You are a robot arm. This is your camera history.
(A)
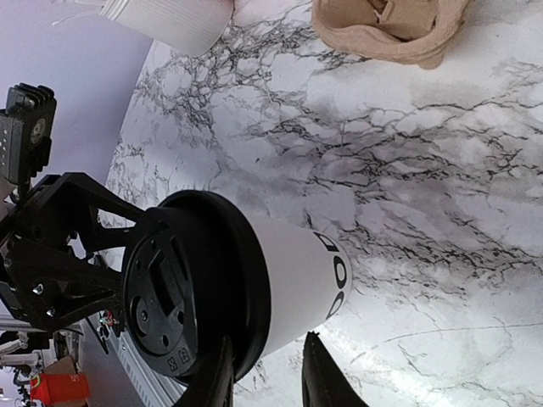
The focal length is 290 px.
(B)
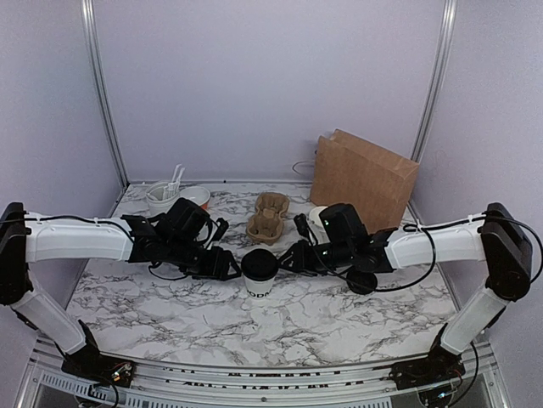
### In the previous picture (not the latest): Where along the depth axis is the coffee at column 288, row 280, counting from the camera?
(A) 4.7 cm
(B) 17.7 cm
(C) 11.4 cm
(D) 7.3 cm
C

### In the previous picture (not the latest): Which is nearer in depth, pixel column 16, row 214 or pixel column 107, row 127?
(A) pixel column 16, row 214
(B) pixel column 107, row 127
A

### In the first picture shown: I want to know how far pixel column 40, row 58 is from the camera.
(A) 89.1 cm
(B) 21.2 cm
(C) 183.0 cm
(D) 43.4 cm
D

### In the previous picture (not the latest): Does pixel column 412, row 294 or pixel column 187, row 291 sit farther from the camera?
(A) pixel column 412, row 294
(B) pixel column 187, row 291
A

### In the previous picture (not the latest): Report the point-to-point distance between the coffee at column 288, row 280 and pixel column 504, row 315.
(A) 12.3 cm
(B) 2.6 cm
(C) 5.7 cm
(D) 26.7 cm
A

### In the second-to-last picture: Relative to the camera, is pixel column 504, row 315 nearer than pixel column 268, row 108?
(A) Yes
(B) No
A

